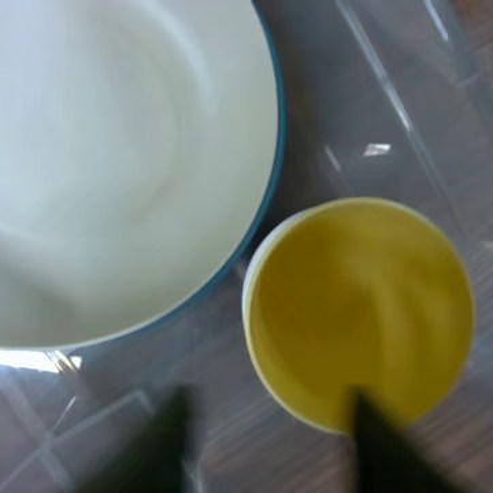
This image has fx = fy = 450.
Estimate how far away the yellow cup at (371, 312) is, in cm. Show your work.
True size ≈ 8.0 cm
Edges: (243, 325), (472, 303)
Apparent size = √((472 - 243)² + (325 - 303)²) = 230 px
Depth = focal length × true size / apparent size = 450 × 8.0 / 230 = 15.7 cm
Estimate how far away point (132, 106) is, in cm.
23.4
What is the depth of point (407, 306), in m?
0.16
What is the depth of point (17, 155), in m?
0.23
